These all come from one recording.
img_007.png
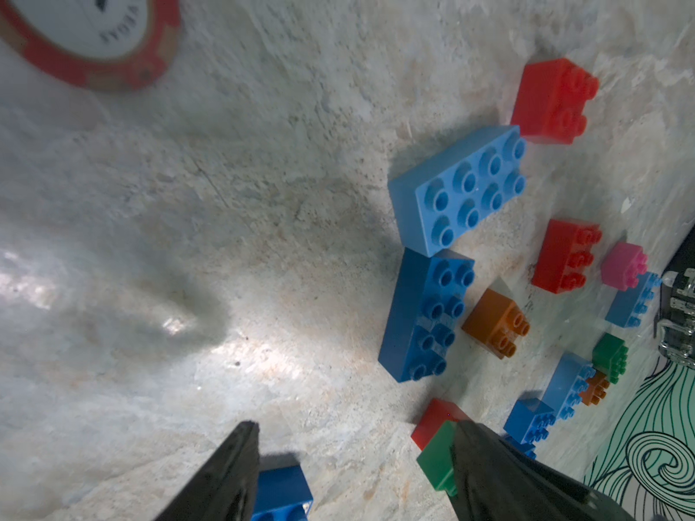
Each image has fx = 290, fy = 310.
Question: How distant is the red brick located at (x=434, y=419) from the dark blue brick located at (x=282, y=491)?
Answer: 10.8 cm.

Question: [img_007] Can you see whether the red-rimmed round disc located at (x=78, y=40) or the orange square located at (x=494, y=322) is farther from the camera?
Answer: The orange square.

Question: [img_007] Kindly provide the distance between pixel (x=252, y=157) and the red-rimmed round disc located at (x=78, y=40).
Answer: 4.5 cm.

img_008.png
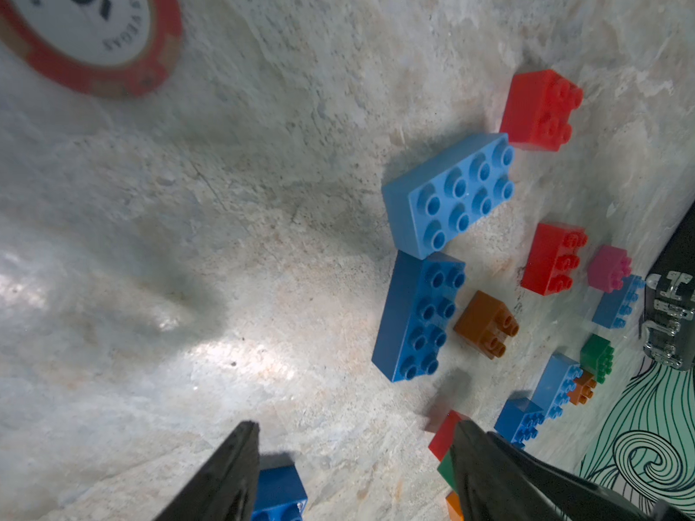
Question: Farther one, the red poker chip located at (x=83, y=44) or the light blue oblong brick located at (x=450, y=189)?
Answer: The light blue oblong brick.

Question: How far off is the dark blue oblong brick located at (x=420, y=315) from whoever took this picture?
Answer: 14.2 cm.

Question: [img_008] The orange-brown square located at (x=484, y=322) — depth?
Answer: 18.9 cm.

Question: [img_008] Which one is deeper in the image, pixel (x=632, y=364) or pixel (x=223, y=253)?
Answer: Pixel (x=632, y=364).

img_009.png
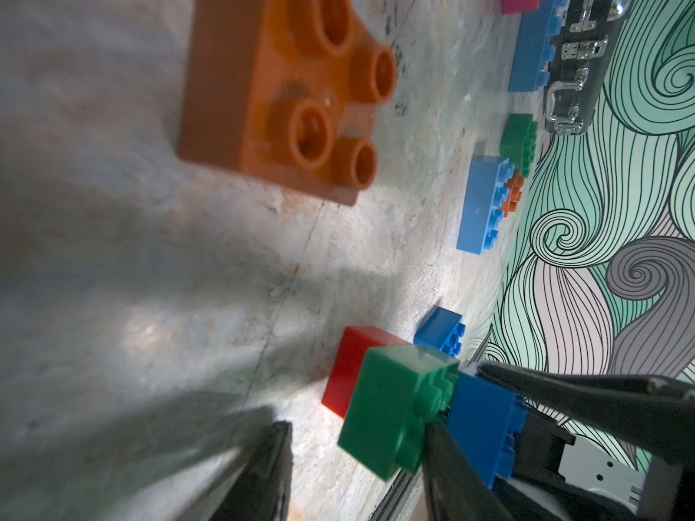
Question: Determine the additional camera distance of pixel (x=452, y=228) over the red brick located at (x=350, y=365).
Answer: 9.8 cm.

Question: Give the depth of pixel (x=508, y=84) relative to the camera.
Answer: 24.3 cm.

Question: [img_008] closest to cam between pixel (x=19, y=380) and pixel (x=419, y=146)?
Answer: Pixel (x=19, y=380).

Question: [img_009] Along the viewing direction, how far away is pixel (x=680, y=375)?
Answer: 55.0 cm.

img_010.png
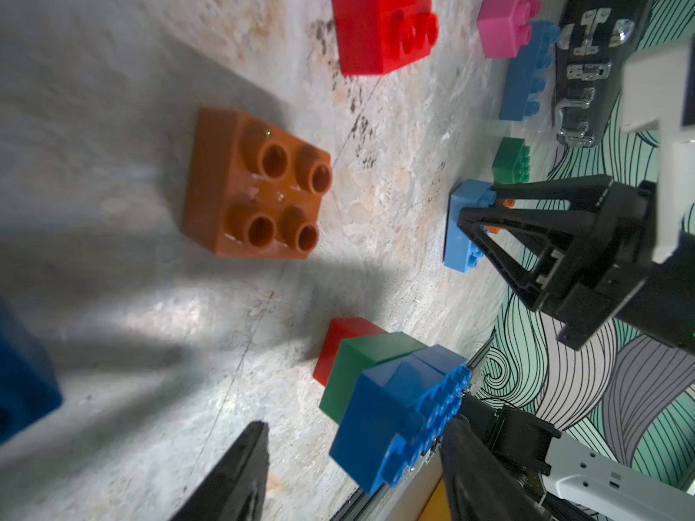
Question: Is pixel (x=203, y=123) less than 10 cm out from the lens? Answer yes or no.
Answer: Yes.

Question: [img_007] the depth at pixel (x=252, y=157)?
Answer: 10.0 cm.

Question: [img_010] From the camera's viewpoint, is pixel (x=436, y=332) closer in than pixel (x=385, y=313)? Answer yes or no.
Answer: No.

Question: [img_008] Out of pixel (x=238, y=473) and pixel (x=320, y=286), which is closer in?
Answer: Pixel (x=238, y=473).

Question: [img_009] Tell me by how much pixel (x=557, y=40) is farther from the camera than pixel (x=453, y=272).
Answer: 9.0 cm.

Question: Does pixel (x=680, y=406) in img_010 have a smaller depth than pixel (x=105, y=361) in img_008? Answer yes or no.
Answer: No.

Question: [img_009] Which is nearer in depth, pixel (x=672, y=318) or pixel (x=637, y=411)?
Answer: Pixel (x=637, y=411).

